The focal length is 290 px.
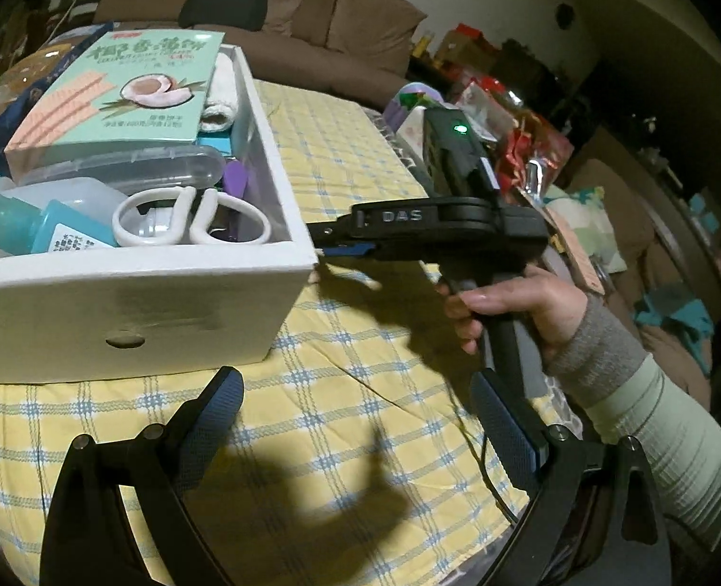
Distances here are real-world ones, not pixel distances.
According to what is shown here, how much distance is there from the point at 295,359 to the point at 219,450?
7.9 centimetres

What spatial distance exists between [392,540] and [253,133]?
11.06 inches

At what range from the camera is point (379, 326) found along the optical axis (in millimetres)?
240

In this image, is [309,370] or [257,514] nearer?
[257,514]

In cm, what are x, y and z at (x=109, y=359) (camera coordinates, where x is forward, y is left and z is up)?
(10.3, 12.4, -3.4)

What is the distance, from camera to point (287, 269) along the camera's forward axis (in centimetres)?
10.6

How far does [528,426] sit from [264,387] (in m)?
0.146

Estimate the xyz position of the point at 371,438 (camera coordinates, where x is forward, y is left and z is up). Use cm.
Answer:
(18.0, -0.8, -9.7)

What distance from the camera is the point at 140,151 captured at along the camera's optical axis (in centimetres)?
11.0

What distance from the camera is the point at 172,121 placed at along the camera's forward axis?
0.389 ft

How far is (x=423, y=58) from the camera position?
4.829 ft

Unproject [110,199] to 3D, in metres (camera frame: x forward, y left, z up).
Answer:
(0.101, 0.125, 0.046)

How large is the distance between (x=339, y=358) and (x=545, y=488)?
167mm

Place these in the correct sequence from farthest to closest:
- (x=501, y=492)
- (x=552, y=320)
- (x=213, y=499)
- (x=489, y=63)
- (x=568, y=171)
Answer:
(x=489, y=63) > (x=568, y=171) > (x=501, y=492) > (x=552, y=320) > (x=213, y=499)

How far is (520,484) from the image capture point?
65mm

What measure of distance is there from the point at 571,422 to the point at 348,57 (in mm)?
1555

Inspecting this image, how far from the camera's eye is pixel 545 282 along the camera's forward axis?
0.167m

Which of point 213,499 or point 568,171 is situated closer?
point 213,499

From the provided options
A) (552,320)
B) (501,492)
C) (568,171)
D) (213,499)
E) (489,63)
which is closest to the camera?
(213,499)

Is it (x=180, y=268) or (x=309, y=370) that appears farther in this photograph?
(x=309, y=370)

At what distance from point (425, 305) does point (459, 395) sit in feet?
0.308

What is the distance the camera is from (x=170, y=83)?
0.127 m

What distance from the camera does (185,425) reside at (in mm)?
71
